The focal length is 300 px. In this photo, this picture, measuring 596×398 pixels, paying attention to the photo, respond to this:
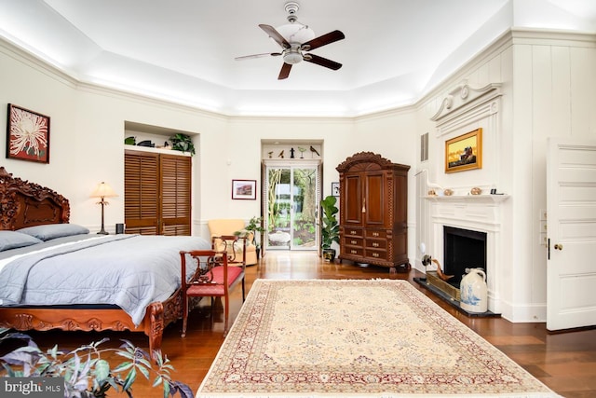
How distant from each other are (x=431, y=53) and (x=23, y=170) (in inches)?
227

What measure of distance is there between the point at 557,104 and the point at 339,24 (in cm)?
259

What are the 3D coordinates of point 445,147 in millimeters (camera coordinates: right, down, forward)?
(2171, -754, 4484)

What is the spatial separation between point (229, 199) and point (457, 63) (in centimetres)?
476

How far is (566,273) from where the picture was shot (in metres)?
3.03

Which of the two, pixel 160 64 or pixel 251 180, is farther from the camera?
pixel 251 180

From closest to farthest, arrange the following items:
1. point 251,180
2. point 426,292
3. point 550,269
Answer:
point 550,269
point 426,292
point 251,180

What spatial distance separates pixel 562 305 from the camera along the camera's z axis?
3.03 metres

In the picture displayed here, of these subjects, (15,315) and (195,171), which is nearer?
(15,315)

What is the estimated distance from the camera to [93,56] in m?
4.54

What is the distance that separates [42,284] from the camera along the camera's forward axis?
241cm

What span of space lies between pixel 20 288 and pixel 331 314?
9.09ft

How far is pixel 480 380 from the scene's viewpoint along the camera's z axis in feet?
7.06

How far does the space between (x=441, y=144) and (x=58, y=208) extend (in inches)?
220

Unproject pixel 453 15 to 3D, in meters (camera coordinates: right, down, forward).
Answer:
(1.83, -2.15, 3.58)

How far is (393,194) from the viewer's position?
5344mm

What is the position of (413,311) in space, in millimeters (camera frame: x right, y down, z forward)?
(1295, 1269, 3432)

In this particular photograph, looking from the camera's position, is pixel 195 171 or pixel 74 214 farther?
pixel 195 171

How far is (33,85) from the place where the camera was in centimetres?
395

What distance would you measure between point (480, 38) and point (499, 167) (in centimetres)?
167

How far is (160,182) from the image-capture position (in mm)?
5820

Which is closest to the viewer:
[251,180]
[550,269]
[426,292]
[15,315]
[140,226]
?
[15,315]

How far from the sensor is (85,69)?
4.69 metres
